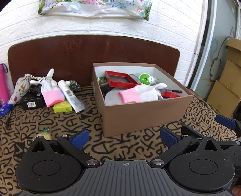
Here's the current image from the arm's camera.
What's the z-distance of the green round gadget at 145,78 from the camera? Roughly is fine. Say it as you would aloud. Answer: Forty-five centimetres.
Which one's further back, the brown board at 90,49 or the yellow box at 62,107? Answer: The brown board.
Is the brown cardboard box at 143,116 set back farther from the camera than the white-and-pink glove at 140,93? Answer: No.
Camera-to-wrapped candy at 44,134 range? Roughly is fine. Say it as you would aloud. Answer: Twenty-four centimetres.
